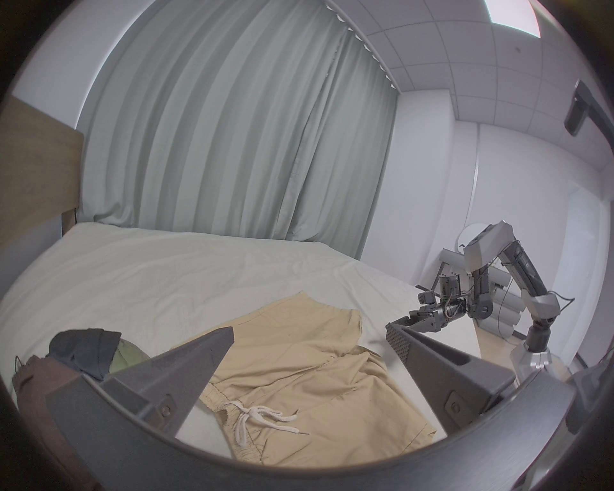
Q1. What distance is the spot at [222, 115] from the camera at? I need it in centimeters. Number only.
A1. 80.0

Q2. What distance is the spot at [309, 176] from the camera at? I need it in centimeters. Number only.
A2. 138.7

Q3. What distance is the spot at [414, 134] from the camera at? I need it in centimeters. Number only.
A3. 175.4

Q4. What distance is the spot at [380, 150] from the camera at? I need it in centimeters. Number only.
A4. 191.7

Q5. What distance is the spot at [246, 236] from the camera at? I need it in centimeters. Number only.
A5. 123.3

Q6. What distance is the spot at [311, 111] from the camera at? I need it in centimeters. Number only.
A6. 115.4

